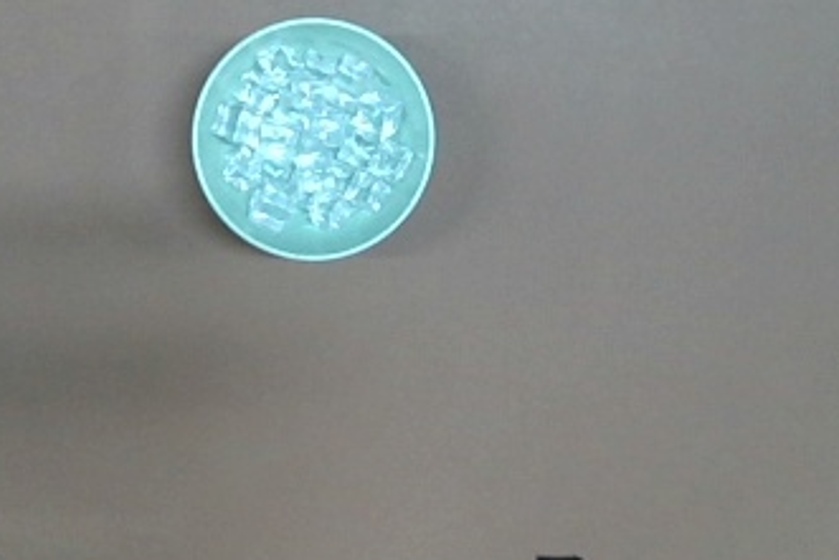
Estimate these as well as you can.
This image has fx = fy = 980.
the ice @ x=318, y=133 width estimate - 4.2 inches.
object width the bowl @ x=209, y=145 - 5.4 inches.
line length the ice @ x=318, y=133 to the bowl @ x=209, y=145 - 2.5 inches.
